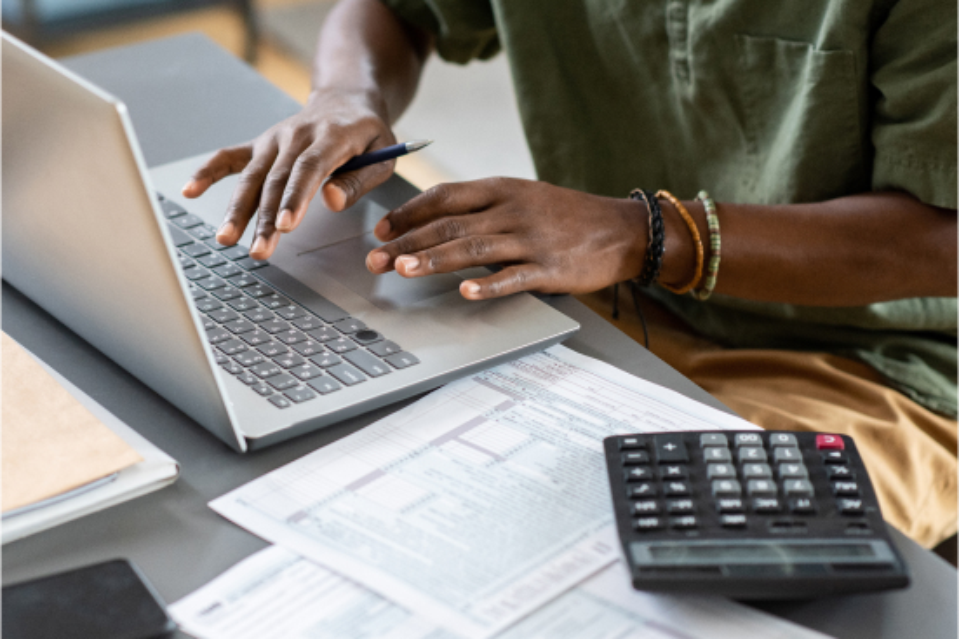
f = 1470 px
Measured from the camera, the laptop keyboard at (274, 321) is 35.9 inches away.
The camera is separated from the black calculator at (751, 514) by 30.1 inches.
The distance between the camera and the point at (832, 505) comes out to 30.3 inches.
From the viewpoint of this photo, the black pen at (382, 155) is 40.3 inches away.
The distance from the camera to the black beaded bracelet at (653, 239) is 39.5 inches.
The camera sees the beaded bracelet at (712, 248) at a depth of 39.9 inches.
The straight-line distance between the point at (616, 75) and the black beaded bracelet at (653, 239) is 11.5 inches.
